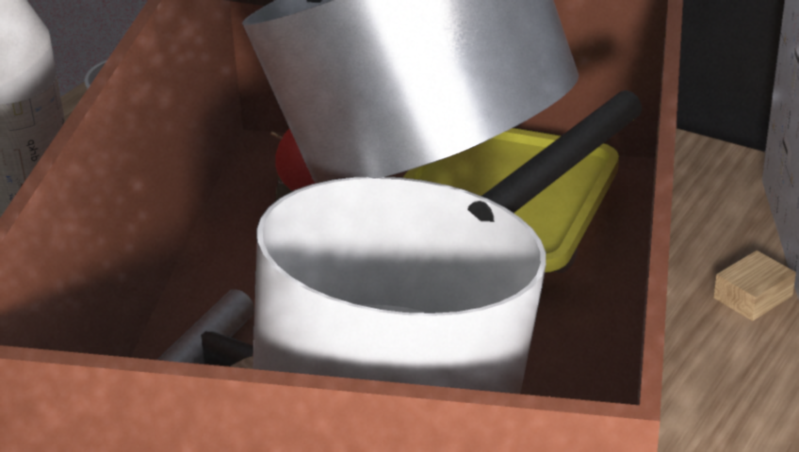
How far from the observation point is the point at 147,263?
1180mm

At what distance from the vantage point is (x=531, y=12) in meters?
0.97

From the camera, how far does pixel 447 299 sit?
1.00 metres

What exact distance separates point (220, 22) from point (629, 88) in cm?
35.9

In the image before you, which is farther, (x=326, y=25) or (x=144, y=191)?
(x=144, y=191)

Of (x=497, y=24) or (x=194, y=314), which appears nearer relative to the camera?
(x=497, y=24)

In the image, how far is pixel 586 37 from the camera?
4.294 feet

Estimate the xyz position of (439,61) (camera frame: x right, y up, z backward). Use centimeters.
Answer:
(2.4, 10.0, -93.7)

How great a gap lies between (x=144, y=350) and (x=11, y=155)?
193 mm

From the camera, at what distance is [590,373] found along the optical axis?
1128 millimetres

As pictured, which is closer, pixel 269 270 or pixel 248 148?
pixel 269 270

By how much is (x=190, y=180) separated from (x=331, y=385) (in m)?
0.52

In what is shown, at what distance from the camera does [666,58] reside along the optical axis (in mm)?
1069

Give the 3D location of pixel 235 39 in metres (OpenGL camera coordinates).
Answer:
(-0.147, 0.167, -1.371)

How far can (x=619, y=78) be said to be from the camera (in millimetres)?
1326

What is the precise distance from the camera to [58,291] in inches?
39.57

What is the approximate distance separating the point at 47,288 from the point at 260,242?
7.15 inches
